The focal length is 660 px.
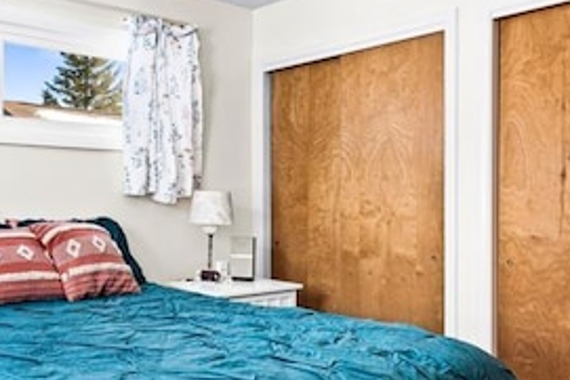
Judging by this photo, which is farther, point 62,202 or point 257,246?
point 257,246

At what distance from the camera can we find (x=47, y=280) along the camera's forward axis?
8.35 feet

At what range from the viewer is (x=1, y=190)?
2992 millimetres

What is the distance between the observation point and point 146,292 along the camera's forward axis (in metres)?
2.87

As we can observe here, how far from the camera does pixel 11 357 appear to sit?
5.19 ft

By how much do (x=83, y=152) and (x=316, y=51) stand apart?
4.92 feet

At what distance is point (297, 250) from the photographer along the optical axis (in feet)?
13.6

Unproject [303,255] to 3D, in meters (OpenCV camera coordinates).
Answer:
(0.09, 0.40, 4.10)

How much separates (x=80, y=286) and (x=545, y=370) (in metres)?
2.06

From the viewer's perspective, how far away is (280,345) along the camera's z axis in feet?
6.20

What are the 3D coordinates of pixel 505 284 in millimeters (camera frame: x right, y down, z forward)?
(974, 439, 3305)

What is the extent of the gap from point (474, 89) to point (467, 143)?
26cm

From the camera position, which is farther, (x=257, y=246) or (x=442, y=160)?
(x=257, y=246)

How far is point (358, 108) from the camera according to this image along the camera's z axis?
383 centimetres

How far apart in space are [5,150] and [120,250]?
759 millimetres

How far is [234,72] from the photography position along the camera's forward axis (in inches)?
166

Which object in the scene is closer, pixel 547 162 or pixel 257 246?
pixel 547 162

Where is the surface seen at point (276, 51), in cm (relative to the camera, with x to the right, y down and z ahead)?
(-8, -86, 420)

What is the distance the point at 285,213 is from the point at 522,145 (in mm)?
1464

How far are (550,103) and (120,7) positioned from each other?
7.06ft

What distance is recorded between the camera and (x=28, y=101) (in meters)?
3.18
